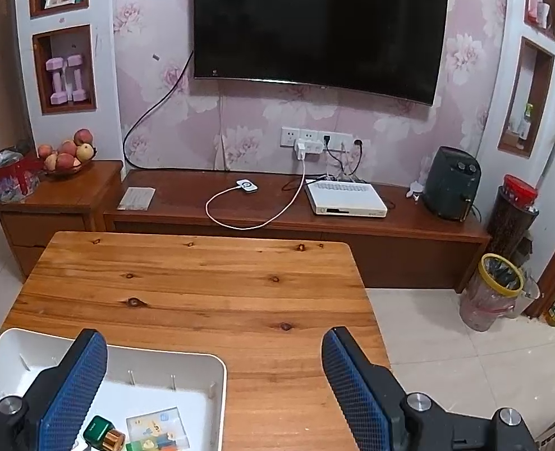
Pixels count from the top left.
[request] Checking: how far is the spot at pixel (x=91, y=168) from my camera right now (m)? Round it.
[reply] ~1.29 m
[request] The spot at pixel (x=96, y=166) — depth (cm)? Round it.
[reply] ~131 cm
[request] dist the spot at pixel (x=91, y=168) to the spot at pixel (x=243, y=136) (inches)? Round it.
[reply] ~27 in
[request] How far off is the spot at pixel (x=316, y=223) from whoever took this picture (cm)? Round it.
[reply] ~134 cm
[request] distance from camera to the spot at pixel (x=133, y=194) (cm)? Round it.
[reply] ~136 cm
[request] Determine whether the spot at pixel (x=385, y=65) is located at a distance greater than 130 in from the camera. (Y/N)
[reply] N
